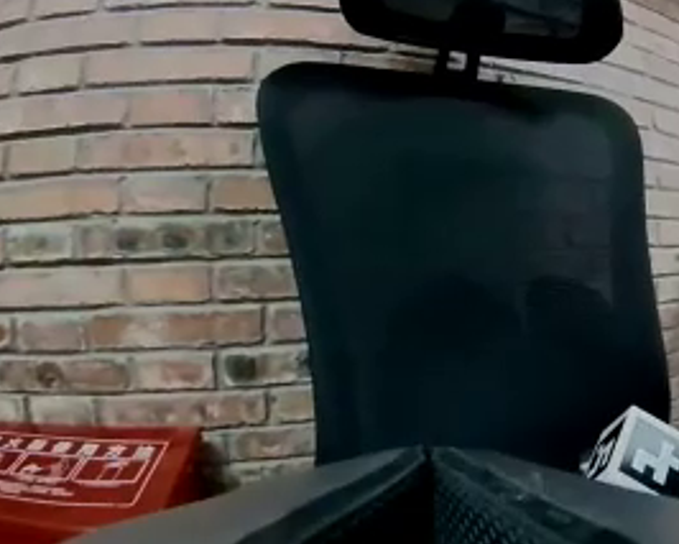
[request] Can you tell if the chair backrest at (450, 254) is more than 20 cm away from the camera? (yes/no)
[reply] yes
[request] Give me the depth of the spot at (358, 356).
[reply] about 37 cm
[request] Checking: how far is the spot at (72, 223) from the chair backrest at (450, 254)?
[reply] about 50 cm
